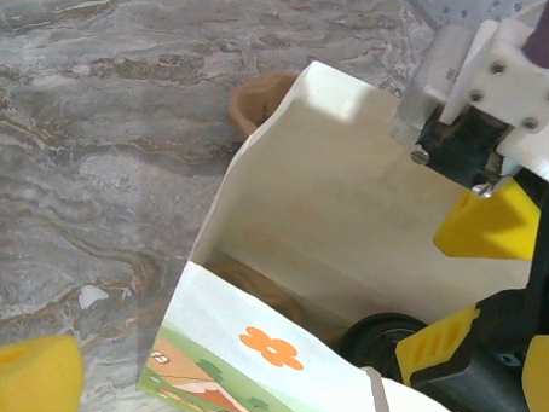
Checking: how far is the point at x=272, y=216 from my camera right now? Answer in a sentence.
From the lens, the point at x=272, y=216 is about 0.319 meters away.
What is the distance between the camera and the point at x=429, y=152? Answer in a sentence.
The point at x=429, y=152 is at a depth of 0.135 meters.
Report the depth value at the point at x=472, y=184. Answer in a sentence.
The point at x=472, y=184 appears at a camera distance of 0.136 meters.
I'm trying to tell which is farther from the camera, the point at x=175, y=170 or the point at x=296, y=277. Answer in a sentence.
Comparing the point at x=296, y=277 and the point at x=175, y=170, the more distant object is the point at x=175, y=170.
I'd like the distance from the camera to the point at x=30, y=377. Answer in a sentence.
The point at x=30, y=377 lies at roughly 0.080 meters from the camera.
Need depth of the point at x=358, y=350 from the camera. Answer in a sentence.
The estimated depth of the point at x=358, y=350 from the camera is 0.297 meters.
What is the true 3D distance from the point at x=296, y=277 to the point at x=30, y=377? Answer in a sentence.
The point at x=296, y=277 and the point at x=30, y=377 sit about 0.302 meters from each other.
